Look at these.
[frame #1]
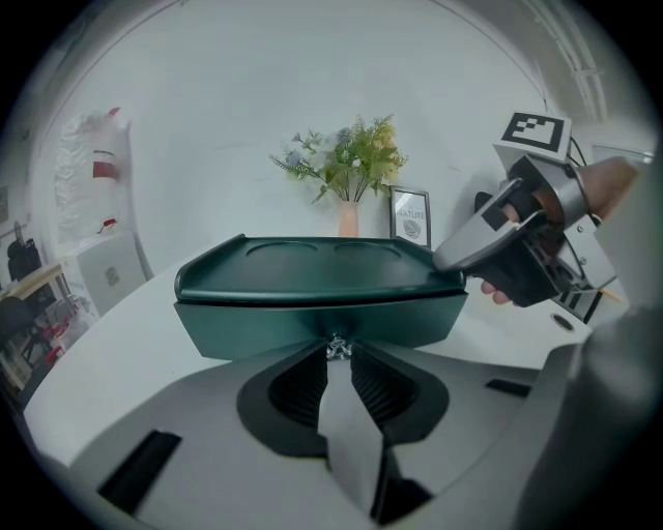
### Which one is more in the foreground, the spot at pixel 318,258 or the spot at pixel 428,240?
The spot at pixel 318,258.

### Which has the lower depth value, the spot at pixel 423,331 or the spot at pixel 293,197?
The spot at pixel 423,331.

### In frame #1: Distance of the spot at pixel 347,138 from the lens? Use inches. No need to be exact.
Roughly 10 inches.

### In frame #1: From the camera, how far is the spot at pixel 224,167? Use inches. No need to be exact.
Roughly 15 inches.

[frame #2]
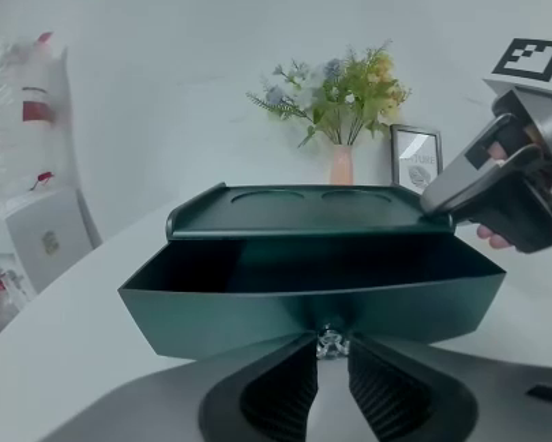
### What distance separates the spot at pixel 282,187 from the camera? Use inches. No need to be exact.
Roughly 11 inches.

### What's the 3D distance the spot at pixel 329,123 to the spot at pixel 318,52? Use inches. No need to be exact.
Roughly 8 inches.

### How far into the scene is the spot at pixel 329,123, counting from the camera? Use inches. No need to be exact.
Roughly 16 inches.

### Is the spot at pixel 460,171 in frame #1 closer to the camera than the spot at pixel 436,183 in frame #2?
Nope.

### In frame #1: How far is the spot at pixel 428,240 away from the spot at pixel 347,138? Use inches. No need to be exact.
Roughly 16 inches.

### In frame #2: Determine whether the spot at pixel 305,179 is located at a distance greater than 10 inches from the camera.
Yep.

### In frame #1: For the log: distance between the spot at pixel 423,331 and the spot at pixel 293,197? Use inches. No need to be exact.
Roughly 18 inches.

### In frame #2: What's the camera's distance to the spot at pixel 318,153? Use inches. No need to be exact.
Roughly 20 inches.

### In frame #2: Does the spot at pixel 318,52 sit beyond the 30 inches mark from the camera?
Nope.

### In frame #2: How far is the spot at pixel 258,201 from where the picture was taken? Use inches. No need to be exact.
Roughly 9 inches.

